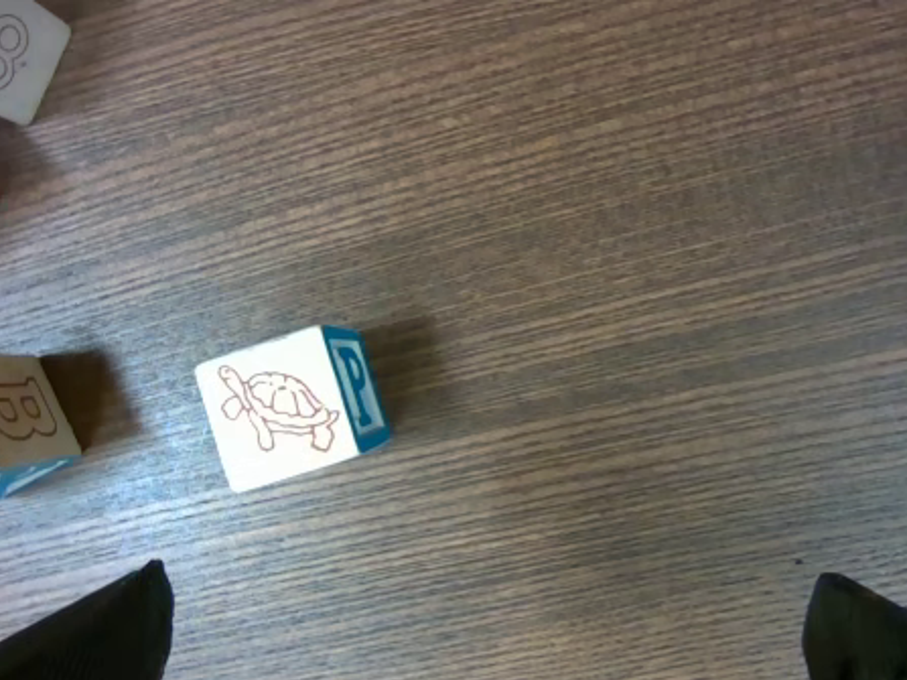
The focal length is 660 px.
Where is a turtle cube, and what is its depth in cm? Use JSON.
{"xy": [289, 388], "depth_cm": 14.2}
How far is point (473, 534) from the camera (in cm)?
16.9
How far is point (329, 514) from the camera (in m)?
0.172
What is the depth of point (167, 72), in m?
0.176
